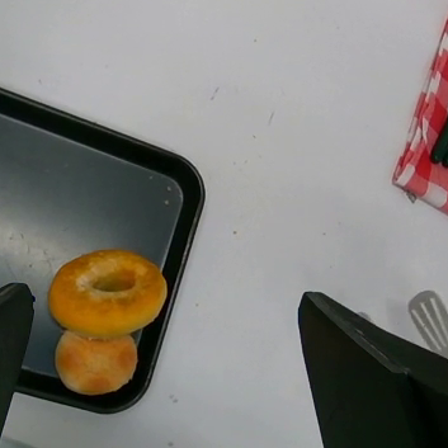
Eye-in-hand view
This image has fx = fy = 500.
If the goal is to get the black rectangular tray @ x=62, y=187 nearer the photo's vertical midline, should I tap its right or left side?
left

If only the left half of the picture were kept, would the part of the black rectangular tray @ x=62, y=187 be cropped out?
no

